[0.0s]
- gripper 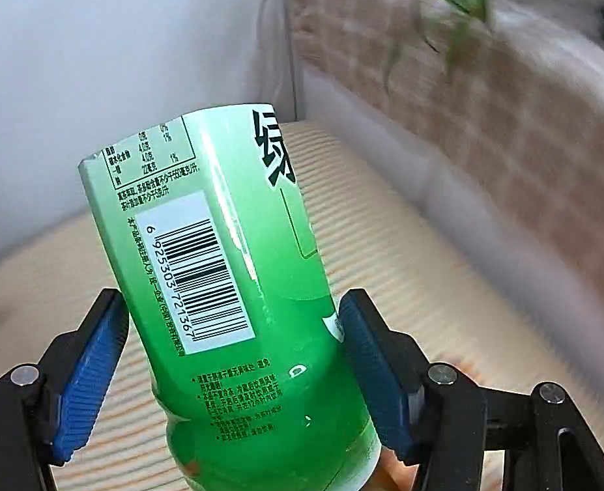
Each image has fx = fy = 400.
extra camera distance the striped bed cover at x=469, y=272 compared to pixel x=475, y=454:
31.3 cm
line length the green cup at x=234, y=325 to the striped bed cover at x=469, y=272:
33.5 cm
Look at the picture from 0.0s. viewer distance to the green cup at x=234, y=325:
9.3 cm
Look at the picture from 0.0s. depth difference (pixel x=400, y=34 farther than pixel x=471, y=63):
4.9 cm
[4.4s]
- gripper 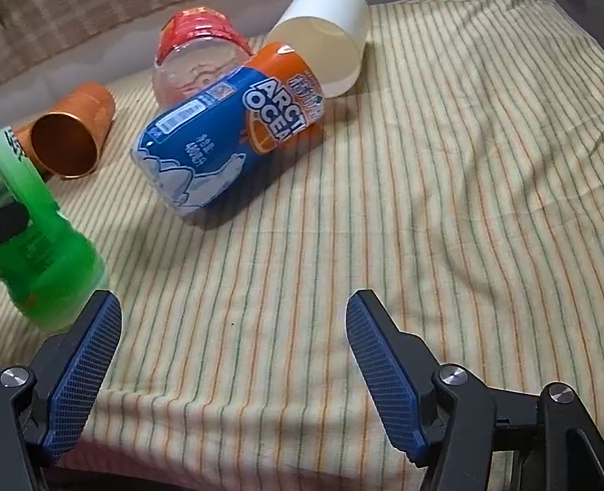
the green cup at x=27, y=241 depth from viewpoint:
17.9 cm
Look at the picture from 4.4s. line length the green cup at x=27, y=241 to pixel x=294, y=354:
15.2 cm
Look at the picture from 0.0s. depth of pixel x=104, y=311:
9.7 cm
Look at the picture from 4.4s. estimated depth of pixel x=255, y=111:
23.5 cm
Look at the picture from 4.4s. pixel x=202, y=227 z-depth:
25.5 cm
